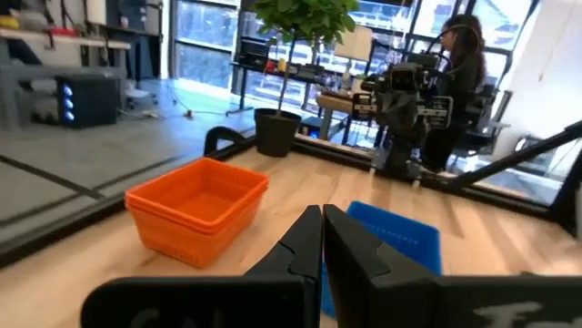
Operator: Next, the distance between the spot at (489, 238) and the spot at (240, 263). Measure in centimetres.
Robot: Approx. 45.7 cm
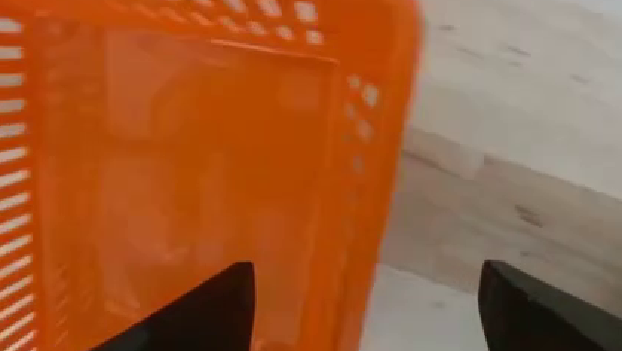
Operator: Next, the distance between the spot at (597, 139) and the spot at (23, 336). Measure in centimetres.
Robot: Approx. 19.2 cm
